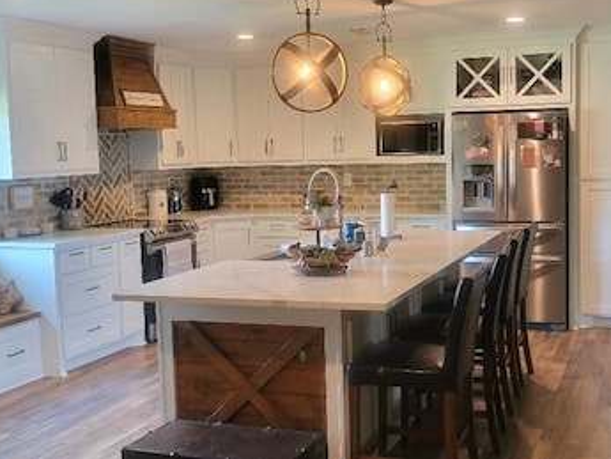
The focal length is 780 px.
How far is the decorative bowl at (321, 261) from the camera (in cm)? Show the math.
Opposite edges: (286, 253), (355, 254)
Real size ≈ 31.4 cm
Size in pixels = √((355 - 286)² + (254 - 253)²) = 69 px
Depth = focal length · real size / size in pixels = 780 · 31.4 / 69 = 355.0 cm
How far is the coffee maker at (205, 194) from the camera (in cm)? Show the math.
Opposite edges: (204, 174), (204, 210)
Real size ≈ 35.1 cm
Size in pixels = 210 - 174 = 36 px
Depth = focal length · real size / size in pixels = 780 · 35.1 / 36 = 760.5 cm
